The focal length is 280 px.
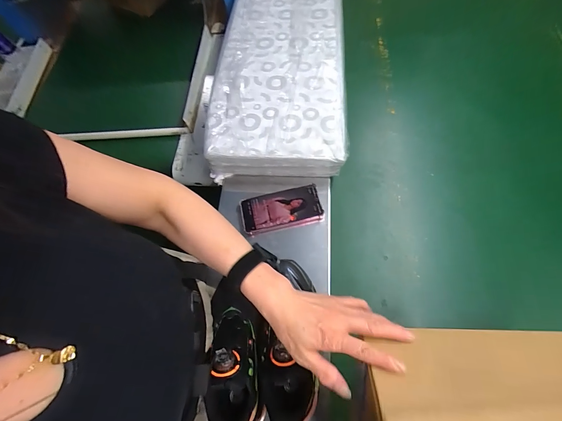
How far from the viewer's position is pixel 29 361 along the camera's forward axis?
149 mm

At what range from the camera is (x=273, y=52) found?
2.303 feet

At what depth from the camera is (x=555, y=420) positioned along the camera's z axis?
225 mm

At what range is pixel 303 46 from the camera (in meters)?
0.674

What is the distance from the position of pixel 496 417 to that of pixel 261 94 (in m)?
0.641

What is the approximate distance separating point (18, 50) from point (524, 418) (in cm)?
152.1

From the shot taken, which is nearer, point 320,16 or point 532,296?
point 532,296

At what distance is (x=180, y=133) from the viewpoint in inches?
30.96

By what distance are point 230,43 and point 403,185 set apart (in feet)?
1.847

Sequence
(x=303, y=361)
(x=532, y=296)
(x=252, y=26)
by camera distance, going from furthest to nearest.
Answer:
(x=252, y=26), (x=532, y=296), (x=303, y=361)

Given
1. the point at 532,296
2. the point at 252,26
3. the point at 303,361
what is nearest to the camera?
the point at 303,361

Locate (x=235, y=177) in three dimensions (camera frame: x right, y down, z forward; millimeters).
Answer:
(-103, -74, 633)

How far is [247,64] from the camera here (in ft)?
2.234

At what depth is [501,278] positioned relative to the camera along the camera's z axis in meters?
0.577

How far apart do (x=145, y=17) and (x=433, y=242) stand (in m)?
1.238

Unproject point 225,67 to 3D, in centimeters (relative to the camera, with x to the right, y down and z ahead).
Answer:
(-13.3, -34.2, 66.6)

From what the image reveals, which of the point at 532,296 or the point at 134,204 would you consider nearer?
the point at 134,204

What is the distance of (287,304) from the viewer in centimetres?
31.8

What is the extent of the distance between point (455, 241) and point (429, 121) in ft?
0.928

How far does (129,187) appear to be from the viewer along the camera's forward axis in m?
0.301

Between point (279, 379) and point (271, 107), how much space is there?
0.522 m

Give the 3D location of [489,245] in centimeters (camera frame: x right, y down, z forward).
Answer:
(44.0, 7.5, 58.8)

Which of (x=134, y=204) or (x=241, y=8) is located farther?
(x=241, y=8)
